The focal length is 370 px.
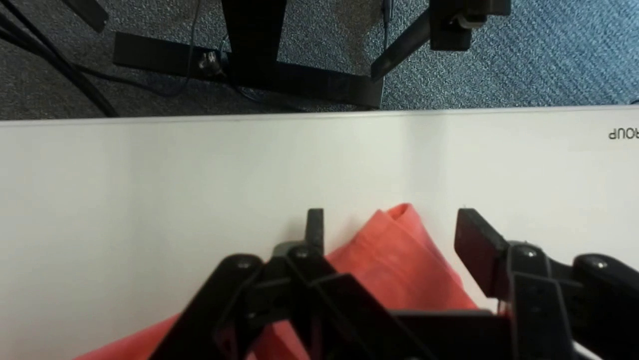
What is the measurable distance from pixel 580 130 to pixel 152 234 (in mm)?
241

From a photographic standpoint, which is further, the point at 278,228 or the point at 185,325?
the point at 278,228

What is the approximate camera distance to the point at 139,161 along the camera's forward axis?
17.8 centimetres

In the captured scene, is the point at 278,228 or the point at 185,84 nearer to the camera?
the point at 278,228

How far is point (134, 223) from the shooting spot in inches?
7.02

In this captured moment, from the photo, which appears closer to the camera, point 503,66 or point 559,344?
point 559,344

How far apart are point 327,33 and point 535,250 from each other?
0.930 m

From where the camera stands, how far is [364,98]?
0.915m

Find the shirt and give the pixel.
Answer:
(399,270)

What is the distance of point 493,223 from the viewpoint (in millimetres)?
206

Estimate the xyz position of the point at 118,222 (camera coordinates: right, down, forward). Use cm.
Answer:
(-9.8, 2.0, 17.7)

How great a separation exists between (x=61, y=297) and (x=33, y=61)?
0.955 m

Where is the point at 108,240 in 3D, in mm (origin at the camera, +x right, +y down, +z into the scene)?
(-102, 29, 177)

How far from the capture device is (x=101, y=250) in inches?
6.93

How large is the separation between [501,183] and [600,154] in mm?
65

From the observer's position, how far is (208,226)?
7.23 inches

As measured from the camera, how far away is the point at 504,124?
0.670 feet

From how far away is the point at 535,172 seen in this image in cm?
20.8
